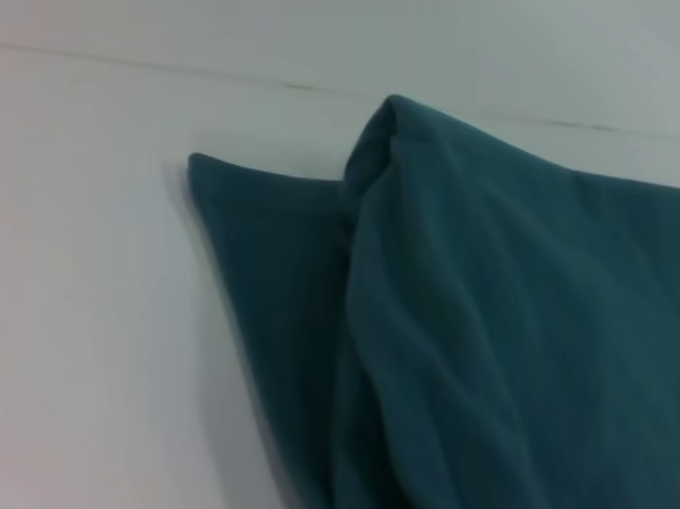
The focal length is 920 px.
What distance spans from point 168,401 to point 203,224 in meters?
0.078

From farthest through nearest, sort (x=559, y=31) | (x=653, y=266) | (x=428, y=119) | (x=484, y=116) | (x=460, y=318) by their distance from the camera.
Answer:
(x=559, y=31), (x=484, y=116), (x=653, y=266), (x=428, y=119), (x=460, y=318)

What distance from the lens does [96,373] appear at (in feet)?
0.803

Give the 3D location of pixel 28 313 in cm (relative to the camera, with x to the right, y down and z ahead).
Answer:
(-8.3, 1.6, 25.2)

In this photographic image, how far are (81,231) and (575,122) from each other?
28.7 centimetres

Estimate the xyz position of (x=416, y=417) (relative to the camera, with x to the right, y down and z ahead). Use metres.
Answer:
(0.020, 0.042, 0.238)

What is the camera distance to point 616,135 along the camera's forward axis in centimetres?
48.5

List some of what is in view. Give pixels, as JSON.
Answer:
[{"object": "shirt", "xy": [548, 388]}]

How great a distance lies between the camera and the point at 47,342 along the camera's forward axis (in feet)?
0.810

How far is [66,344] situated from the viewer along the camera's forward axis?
248mm

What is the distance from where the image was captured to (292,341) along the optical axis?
0.275 meters

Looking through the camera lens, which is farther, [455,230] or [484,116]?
[484,116]

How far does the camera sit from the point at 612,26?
2.034 feet

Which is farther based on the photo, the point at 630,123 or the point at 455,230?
the point at 630,123

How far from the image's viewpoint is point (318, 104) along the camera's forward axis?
0.396 metres

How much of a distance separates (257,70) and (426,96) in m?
0.087

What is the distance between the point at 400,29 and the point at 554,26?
0.450 feet

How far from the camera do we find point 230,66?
0.394 metres
